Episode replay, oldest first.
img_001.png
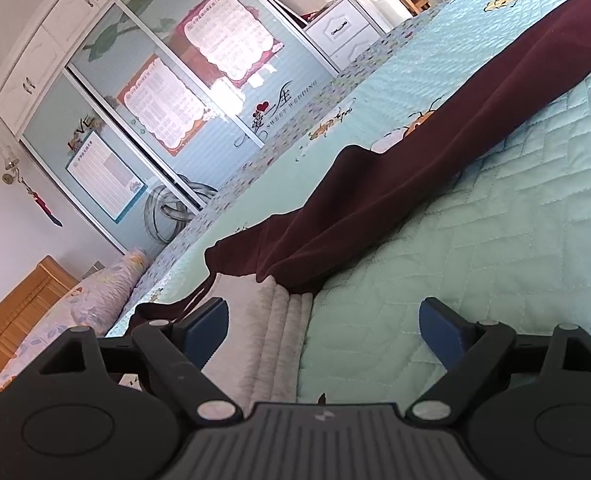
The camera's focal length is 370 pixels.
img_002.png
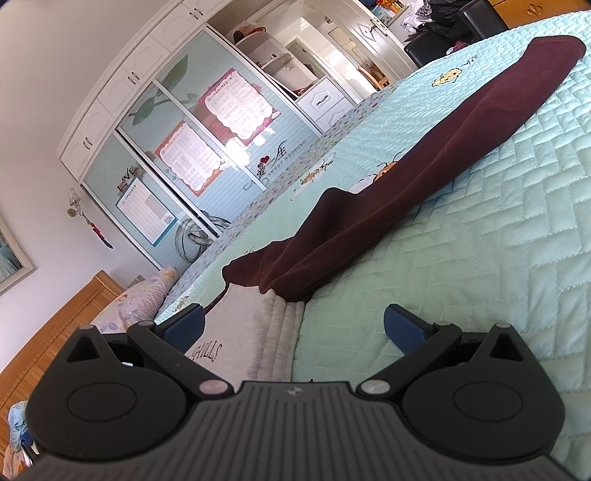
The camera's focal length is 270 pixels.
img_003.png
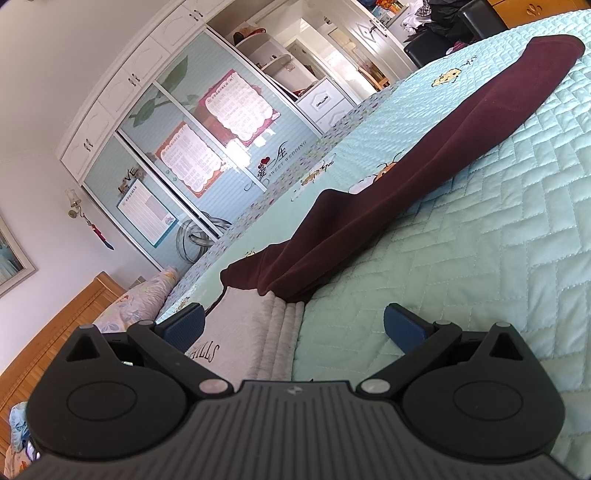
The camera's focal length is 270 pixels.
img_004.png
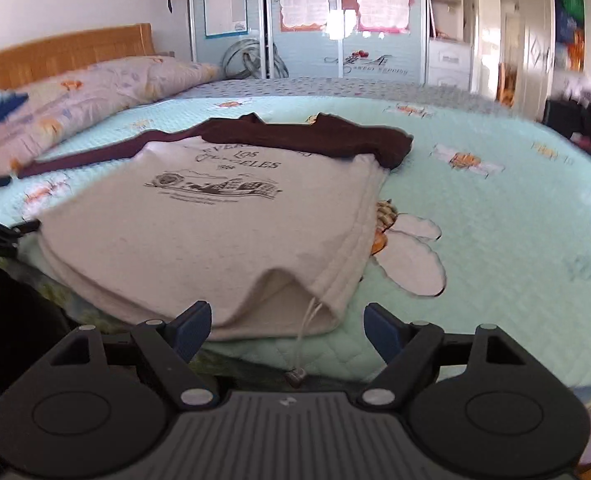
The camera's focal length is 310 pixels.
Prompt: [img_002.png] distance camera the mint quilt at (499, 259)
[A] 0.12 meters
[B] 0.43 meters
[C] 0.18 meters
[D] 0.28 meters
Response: [A]

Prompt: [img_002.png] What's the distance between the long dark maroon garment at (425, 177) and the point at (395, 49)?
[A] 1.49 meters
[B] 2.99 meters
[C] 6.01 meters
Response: [B]

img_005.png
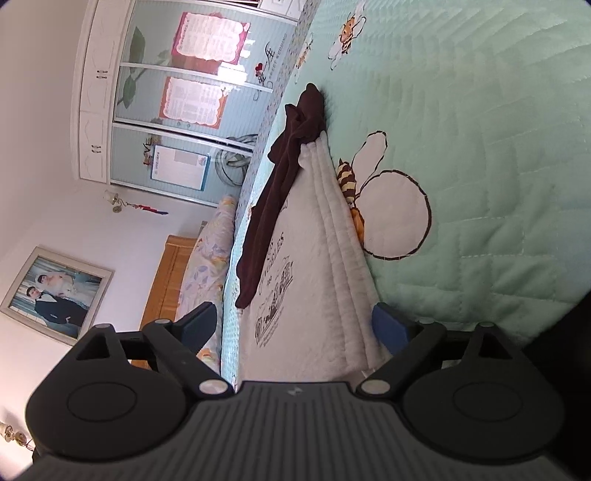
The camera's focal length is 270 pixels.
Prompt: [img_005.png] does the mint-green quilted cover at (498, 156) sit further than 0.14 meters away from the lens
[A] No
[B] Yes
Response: [A]

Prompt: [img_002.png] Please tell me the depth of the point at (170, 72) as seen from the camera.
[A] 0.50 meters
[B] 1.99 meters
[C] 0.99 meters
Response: [B]

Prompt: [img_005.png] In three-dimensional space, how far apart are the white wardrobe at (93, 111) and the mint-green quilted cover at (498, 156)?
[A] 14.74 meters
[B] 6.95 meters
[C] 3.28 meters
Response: [C]

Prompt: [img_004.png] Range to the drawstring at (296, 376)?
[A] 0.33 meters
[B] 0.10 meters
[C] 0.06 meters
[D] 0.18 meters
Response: [D]

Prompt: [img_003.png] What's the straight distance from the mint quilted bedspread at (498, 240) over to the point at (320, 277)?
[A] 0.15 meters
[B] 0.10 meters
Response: [A]

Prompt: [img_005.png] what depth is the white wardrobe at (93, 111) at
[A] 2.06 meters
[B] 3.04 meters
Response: [A]

